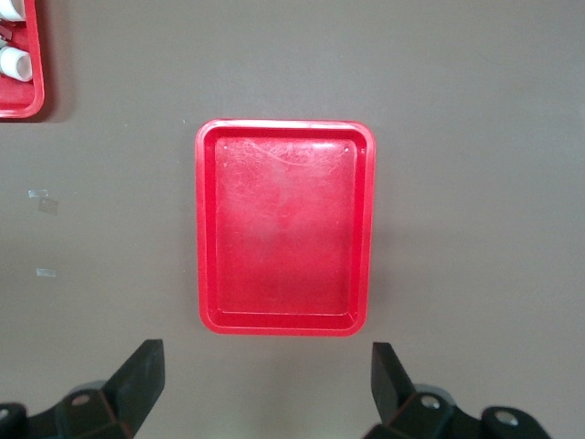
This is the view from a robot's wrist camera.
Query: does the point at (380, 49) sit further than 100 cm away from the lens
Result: no
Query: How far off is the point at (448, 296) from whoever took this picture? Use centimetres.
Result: 58.1
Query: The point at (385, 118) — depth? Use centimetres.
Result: 53.9
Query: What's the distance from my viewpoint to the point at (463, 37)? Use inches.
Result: 20.4
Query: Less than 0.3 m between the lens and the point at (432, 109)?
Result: no
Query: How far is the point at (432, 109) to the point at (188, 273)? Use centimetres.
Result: 46.5
